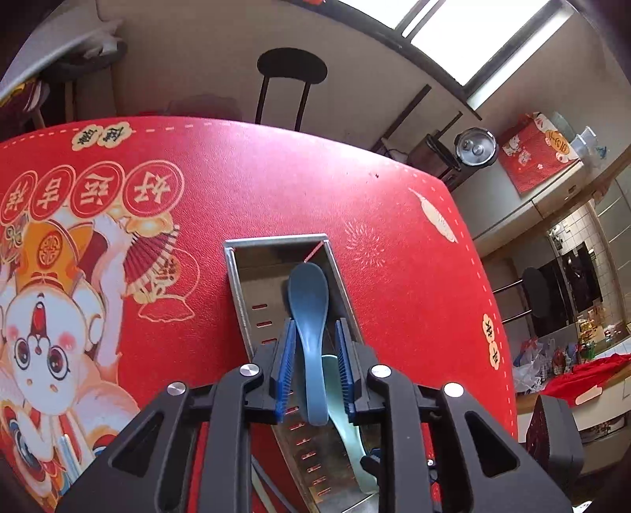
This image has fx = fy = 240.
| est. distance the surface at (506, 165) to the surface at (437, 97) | 71cm |
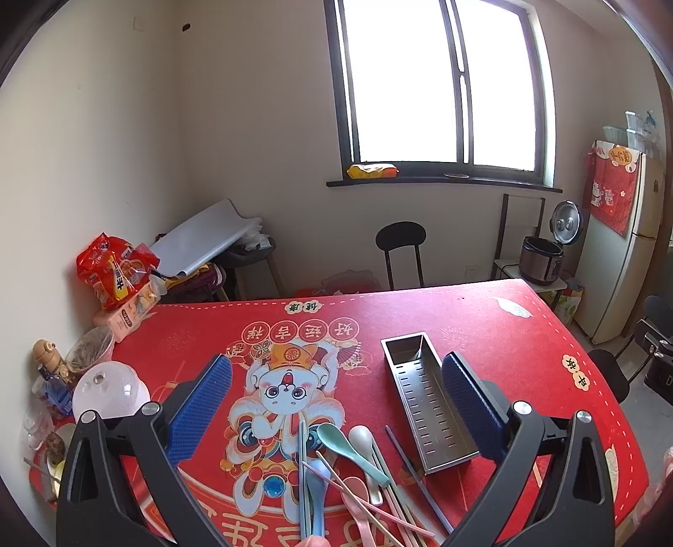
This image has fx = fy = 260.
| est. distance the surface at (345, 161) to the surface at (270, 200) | 44cm |
